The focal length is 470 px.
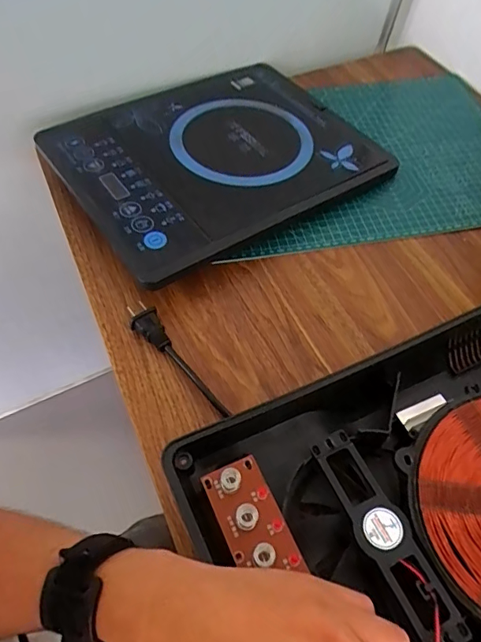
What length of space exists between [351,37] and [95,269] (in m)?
0.588

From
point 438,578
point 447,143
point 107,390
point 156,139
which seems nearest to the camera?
point 438,578

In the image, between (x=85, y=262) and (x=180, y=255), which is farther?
(x=85, y=262)

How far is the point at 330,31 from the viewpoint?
73.6 centimetres

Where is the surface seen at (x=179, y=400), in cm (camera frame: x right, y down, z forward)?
(-5.3, 6.8, 40.9)

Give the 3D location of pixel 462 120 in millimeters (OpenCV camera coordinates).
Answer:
(304, -275, 649)

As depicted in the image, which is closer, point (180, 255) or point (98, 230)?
point (180, 255)

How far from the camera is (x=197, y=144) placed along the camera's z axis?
0.538 meters

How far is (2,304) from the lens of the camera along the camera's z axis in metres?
1.040

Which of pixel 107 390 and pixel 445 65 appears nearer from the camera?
pixel 445 65

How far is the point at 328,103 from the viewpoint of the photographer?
0.650m

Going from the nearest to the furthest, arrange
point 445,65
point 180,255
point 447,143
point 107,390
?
point 180,255, point 447,143, point 445,65, point 107,390

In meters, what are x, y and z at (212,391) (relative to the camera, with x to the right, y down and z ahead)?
(-0.024, 0.061, 0.413)

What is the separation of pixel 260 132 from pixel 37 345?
0.823 m

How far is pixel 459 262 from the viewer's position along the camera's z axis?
491 mm

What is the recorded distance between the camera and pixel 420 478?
321 millimetres

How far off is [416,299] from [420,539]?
232 mm

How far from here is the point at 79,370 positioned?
1.202 m

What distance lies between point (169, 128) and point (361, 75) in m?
0.311

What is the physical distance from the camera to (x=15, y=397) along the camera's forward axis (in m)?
1.179

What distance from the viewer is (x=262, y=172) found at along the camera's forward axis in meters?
0.544

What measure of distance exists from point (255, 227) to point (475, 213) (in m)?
0.258

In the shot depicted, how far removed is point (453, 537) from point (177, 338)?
267 mm
